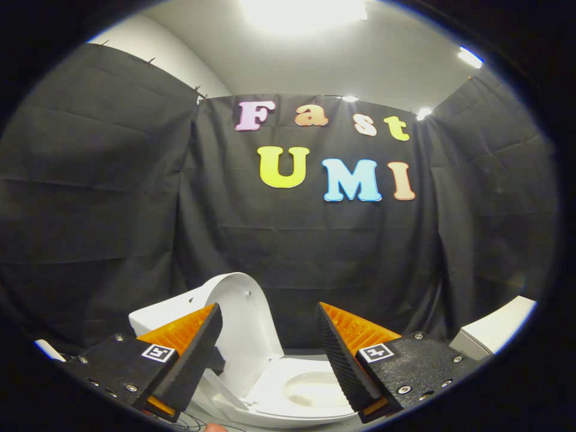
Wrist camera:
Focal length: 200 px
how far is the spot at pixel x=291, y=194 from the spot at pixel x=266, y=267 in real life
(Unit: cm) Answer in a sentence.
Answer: The vector from the spot at pixel x=266, y=267 to the spot at pixel x=291, y=194 has a length of 48.6 centimeters.
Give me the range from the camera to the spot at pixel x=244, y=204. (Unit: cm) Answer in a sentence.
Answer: The camera is separated from the spot at pixel x=244, y=204 by 109.6 centimeters.
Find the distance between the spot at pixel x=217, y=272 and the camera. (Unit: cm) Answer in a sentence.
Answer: From the lens, the spot at pixel x=217, y=272 is about 98.6 centimeters away.
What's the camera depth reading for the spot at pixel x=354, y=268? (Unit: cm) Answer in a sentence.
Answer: The distance between the camera and the spot at pixel x=354, y=268 comes out to 101.7 centimeters.
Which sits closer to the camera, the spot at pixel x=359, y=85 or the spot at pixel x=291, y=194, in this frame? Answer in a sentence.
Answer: From the camera's viewpoint, the closer of the spot at pixel x=359, y=85 and the spot at pixel x=291, y=194 is the spot at pixel x=291, y=194.
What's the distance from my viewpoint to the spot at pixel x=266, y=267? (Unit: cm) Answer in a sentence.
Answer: The depth of the spot at pixel x=266, y=267 is 102.2 centimeters.
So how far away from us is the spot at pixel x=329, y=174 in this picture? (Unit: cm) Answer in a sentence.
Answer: The z-distance from the camera to the spot at pixel x=329, y=174 is 116.2 centimeters.
